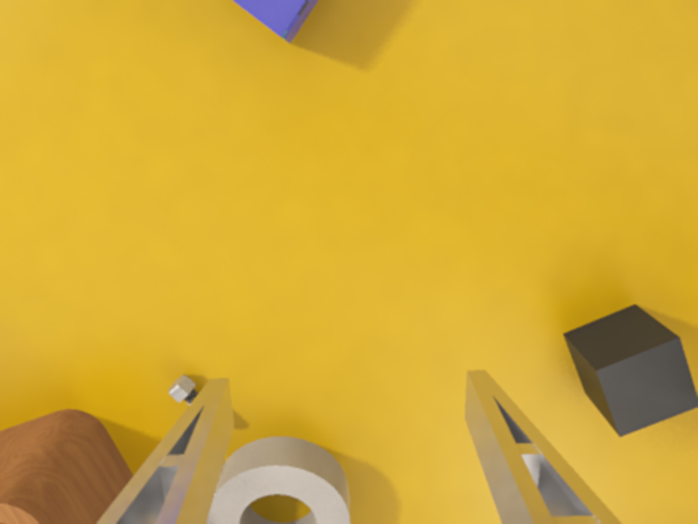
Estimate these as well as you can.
[request] In gripper terms, how much left/right and up/down until the tool tip points at the roll of tape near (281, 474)? Use millimeters.
[reply] left 25; down 85
[request] For this frame, decide whether the end effector is aligned with the block to within 40 mm.
[reply] Nope
[request] Please say if point (454, 229) is on the left or right of the tool.
[reply] right
